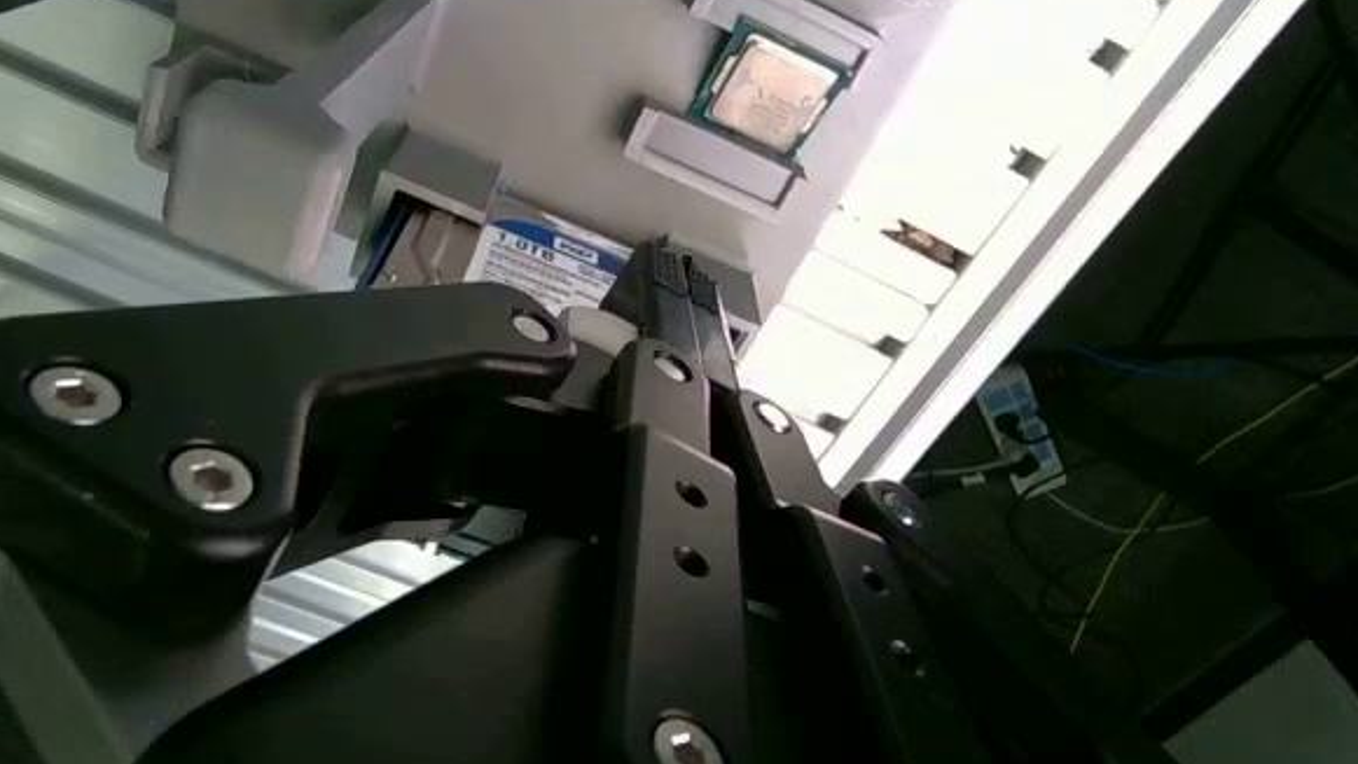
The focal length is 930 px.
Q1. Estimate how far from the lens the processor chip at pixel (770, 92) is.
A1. 28.4 cm.

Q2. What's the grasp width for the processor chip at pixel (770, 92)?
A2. 3.5 cm.

